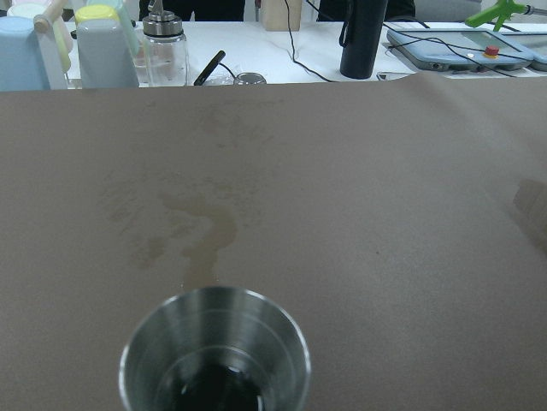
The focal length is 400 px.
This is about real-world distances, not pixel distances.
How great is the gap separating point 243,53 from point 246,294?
84.7 centimetres

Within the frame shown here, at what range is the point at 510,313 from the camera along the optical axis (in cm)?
26.5

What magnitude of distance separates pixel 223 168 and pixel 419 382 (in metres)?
0.241

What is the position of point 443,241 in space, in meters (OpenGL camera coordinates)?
(0.134, -0.027, -0.315)

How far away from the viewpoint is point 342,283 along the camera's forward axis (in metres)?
0.276

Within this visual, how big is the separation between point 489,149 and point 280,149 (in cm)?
23.0

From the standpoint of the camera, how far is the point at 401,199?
13.92 inches

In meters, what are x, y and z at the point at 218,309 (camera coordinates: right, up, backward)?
(-0.027, -0.049, -0.193)

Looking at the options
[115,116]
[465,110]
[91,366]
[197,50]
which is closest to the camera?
[91,366]

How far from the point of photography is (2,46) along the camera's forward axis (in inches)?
18.81

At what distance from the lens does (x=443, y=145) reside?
434mm

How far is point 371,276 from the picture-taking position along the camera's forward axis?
282mm

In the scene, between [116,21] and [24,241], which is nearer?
[24,241]

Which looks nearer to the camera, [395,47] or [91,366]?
[91,366]

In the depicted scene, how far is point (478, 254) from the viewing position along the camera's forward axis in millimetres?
307

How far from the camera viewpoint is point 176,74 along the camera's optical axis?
55.6 cm

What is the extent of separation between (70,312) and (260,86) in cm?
37.6

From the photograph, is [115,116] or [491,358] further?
[115,116]

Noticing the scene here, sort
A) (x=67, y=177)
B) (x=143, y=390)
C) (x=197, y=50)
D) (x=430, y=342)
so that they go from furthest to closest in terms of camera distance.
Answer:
(x=197, y=50) > (x=67, y=177) > (x=430, y=342) > (x=143, y=390)

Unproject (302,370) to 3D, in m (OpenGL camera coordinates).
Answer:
(0.012, -0.070, -0.170)

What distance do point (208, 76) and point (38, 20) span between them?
351mm

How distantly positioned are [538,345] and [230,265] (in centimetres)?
20.4

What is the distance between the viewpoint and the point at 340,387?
21.9 centimetres
